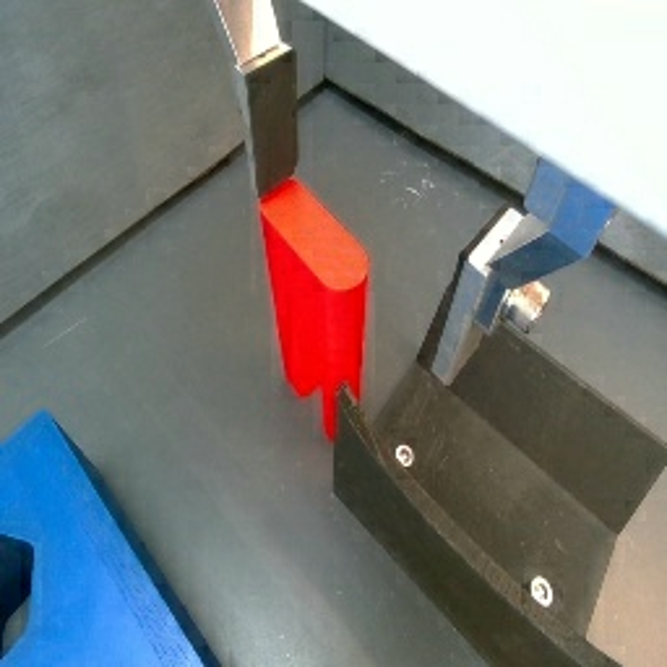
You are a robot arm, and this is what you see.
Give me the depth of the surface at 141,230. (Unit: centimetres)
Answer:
30.6
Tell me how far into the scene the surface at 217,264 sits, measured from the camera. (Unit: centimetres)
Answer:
29.0
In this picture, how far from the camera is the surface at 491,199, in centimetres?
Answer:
32.2
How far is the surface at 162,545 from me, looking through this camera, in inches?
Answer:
8.0
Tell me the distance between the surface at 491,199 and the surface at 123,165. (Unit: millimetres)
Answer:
279
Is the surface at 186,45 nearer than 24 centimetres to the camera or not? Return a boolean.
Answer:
false
